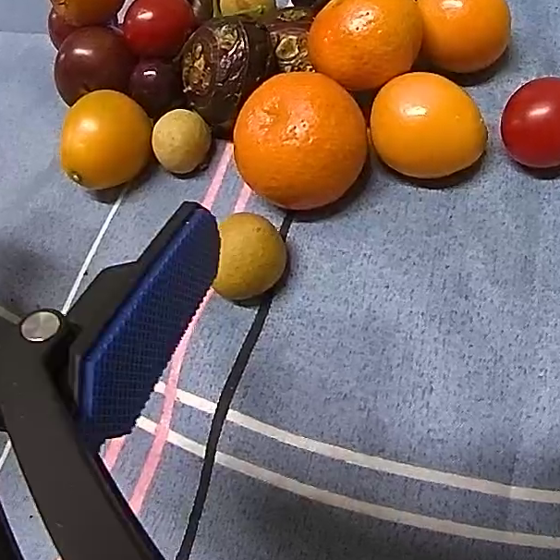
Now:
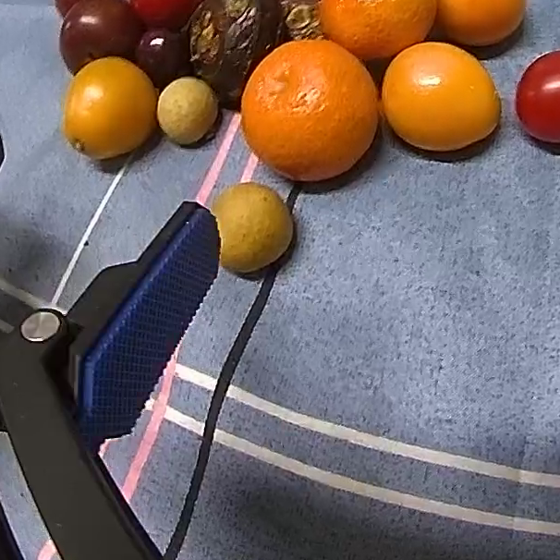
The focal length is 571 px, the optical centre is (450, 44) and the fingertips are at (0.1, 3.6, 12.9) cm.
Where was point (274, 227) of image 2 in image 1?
[268, 256]
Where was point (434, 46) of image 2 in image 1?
[420, 76]
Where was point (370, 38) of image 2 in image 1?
[357, 69]
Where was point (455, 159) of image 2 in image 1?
[442, 186]
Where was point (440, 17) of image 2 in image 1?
[425, 46]
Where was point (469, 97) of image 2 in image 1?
[455, 125]
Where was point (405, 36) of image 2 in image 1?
[391, 67]
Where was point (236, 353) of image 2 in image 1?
[234, 378]
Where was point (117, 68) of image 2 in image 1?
[112, 101]
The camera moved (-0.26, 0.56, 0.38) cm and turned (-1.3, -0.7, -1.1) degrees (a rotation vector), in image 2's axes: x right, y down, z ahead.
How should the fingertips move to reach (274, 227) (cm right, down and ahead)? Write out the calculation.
In image 1: (268, 256)
Lens distortion: too large to triangulate
Depth ≈ 15.3 cm
Right of the camera ≈ -5.1 cm
Down from the camera ≈ 5.2 cm
Offset = (right, down, depth) - fingertips = (-5.1, 5.2, 15.3) - (0.1, 3.6, 12.9) = (-5.2, 1.6, 2.4) cm
Between the fingers? no
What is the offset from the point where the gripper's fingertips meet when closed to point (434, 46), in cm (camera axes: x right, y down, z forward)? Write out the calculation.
In image 1: (420, 76)
Lens distortion: small
With the camera's turn undone = (420, 76) rotated by (1.3, 0.7, 1.1) degrees = (427, 62)
Disparity in y = 62 - 46 = 16 px
Pixels from centre = 62 - 44 = 18 px
Depth = (focal length * move down - pixels from centre * move ahead) / disparity = (571 * 0.56 - 18 * 0.38) / 16 = (319.76 - 6.84) / 16 = 312.92 / 16 = 19.6 cm
Right of the camera = (x - centre x) * depth / focal length = (434 - 450) * 19.6 / 571 = -0.5 cm
Down from the camera = (y - centre y) * depth / focal length = (46 - 44) * 19.6 / 571 = 0.1 cm
Offset = (right, down, depth) - fingertips = (-0.5, 0.1, 19.6) - (0.1, 3.6, 12.9) = (-0.6, -3.5, 6.7) cm
Between the fingers? no
